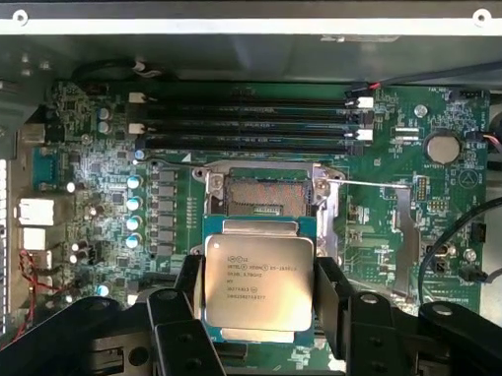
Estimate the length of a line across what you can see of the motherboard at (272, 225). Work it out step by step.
Physical size ~ 28.7 cm
Edge pixels: (49, 219), (485, 231)
Apparent size = sqrt((485 - 49)**2 + (231 - 219)**2) = 436 px
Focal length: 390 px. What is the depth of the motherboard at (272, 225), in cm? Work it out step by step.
Depth = focal length * physical size / apparent size = 390 * 28.7 / 436 = 25.7 cm
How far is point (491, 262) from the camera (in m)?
0.270
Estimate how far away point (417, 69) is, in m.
0.216
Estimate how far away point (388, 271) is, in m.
0.263
